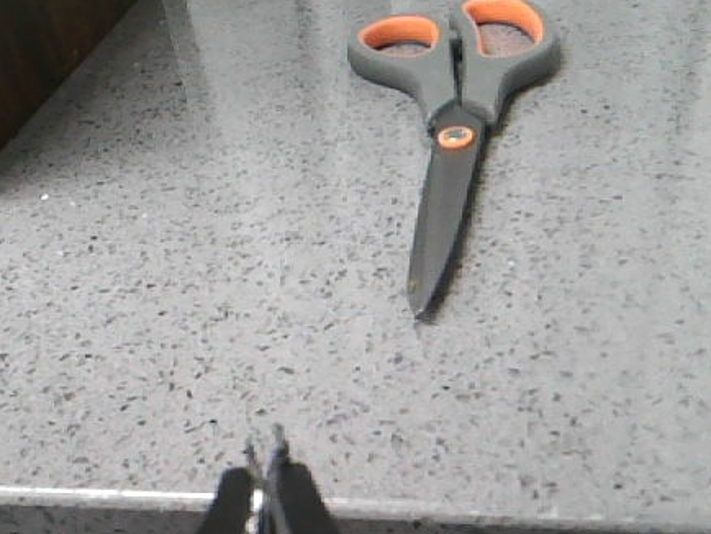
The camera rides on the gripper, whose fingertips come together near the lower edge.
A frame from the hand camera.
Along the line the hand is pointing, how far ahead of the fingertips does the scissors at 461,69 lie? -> Only counting the approach direction, the scissors at 461,69 is forward of the fingertip plane by 21.9 cm.
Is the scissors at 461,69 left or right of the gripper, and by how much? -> For the fingers to line up with the scissors at 461,69, the hand should shift 7.7 cm to the right.
